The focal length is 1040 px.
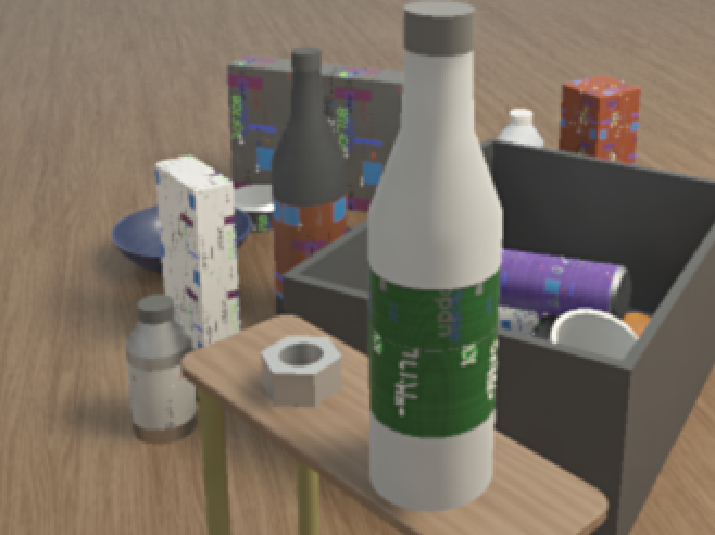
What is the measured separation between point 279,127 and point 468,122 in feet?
3.257

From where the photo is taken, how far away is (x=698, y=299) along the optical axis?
0.904 m

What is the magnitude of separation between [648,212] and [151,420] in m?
0.544

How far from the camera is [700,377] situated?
3.251 ft

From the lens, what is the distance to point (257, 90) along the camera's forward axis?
139.8 centimetres

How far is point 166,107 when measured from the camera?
184.0 cm

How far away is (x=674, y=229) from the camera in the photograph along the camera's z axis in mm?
1089

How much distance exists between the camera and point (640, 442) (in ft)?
2.641

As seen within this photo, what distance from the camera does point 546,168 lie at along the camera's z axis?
114.4 centimetres

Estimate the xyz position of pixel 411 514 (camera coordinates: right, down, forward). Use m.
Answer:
(0.026, 0.113, 0.499)

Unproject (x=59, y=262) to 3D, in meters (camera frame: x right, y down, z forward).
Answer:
(-0.351, -0.010, 1.300)

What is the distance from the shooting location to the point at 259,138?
1.428 metres

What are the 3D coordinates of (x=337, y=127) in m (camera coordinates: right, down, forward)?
(-0.027, -0.185, 1.377)

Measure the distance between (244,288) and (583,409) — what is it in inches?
21.76

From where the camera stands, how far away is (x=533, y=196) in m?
1.167
